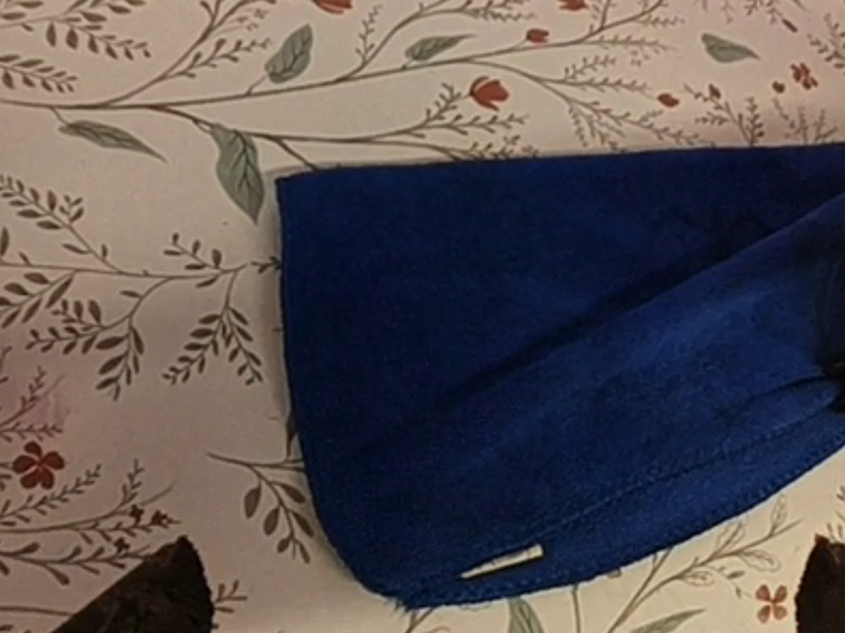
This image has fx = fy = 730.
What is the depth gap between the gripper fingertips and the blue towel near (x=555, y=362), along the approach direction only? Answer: Approximately 12.0cm
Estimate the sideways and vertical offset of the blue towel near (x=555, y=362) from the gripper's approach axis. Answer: Right: 1.6cm, down: 4.7cm
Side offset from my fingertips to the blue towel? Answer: Right: 1.6cm
